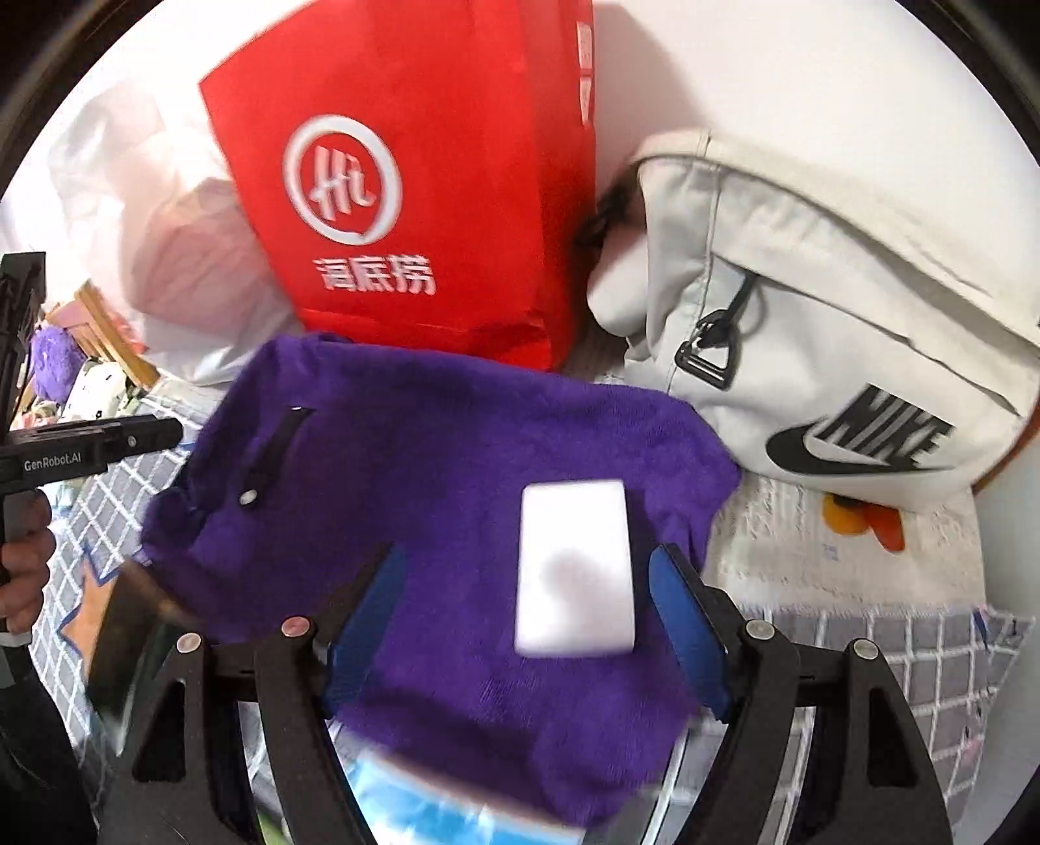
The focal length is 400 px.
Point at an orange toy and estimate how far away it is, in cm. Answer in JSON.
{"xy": [863, 520], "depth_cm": 19.7}
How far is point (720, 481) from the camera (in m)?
0.184
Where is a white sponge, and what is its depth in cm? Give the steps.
Location: (576, 564)
Endpoints: (517, 570), (631, 568)
Apparent size = √((631 − 517)² + (570 − 568)²) = 114 px
Actual size ≈ 5.0 cm
Depth = focal length × actual size ÷ apparent size = 400 × 5.0 ÷ 114 = 17.5 cm
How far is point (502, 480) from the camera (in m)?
0.231
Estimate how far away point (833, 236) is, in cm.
12.1
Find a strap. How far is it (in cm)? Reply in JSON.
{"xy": [269, 455], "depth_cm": 25.3}
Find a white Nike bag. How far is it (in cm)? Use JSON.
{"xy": [833, 337], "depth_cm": 14.2}
